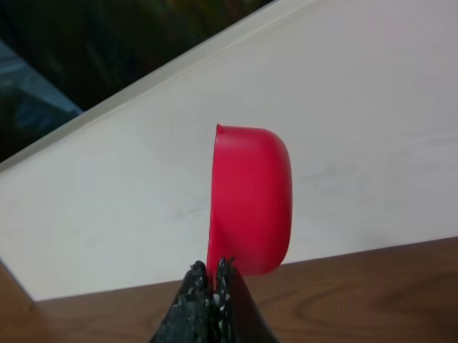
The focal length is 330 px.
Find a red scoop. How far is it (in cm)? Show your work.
Pixel: (250, 227)
Opposite edges: (247, 275), (256, 128)
Size in pixels = √((256 − 247)² + (275 − 128)²) = 147 px
Physical size ≈ 5.1 cm
Depth = focal length × physical size ÷ size in pixels = 330 × 5.1 ÷ 147 = 11.4 cm
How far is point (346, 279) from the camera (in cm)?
46.4
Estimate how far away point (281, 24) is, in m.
0.406
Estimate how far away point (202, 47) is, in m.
0.480
